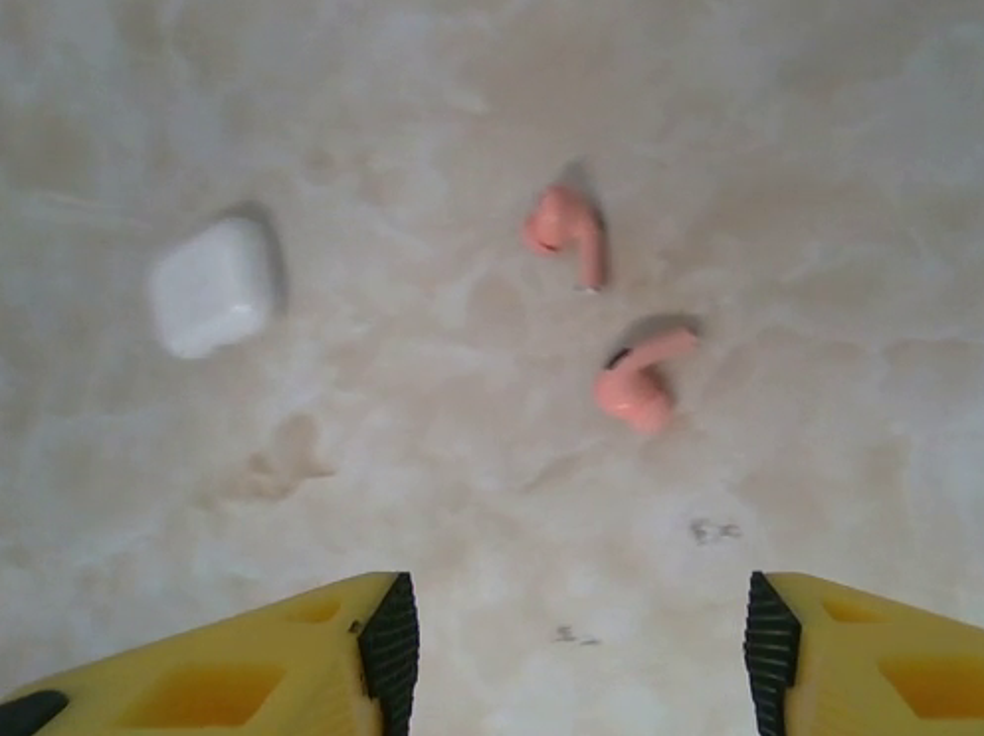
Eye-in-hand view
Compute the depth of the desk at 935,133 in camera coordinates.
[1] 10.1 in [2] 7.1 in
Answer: 2
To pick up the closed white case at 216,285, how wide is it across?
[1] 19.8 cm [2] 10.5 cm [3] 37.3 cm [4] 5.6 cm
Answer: 4
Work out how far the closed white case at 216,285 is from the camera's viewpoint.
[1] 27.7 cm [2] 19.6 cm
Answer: 1
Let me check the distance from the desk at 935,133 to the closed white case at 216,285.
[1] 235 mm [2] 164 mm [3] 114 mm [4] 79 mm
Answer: 1
